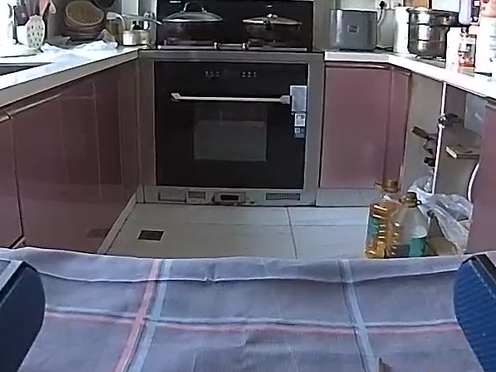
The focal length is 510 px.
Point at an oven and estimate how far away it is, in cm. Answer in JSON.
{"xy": [236, 115], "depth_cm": 251.3}
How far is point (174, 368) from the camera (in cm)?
30.4
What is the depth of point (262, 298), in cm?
38.9
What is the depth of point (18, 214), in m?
1.140
